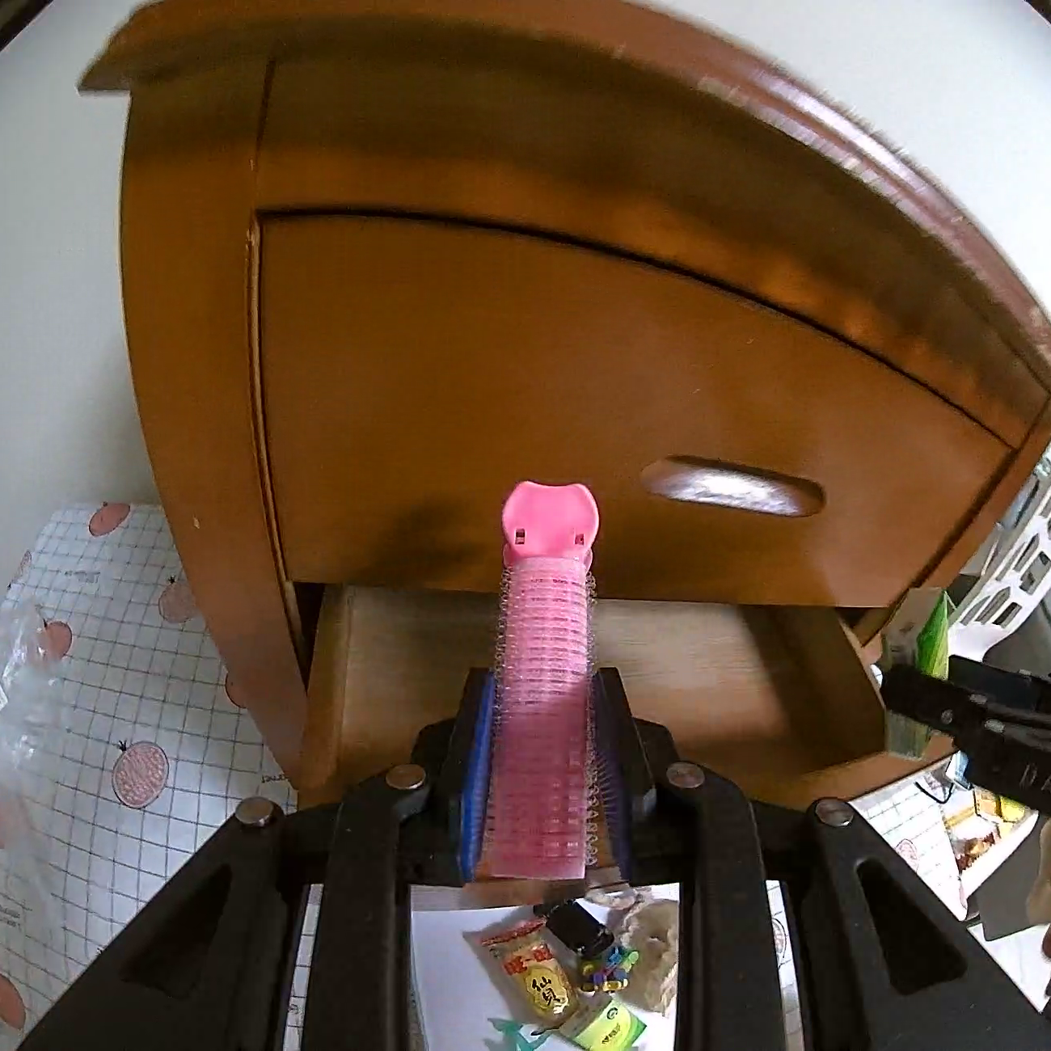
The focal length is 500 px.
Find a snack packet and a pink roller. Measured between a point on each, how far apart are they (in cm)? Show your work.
Snack packet: pixel (524, 954), depth ≈ 28.7 cm
Pink roller: pixel (538, 812), depth ≈ 10.3 cm
Difference across the image ≈ 24.5 cm
Depth difference = 28.7 - 10.3 = 18.4 cm
Total distance = sqrt(difference across the image^2 + depth difference^2) = sqrt(24.5^2 + 18.4^2) = 30.6 cm
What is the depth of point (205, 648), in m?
0.424
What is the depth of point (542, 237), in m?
0.116
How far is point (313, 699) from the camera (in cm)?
19.9
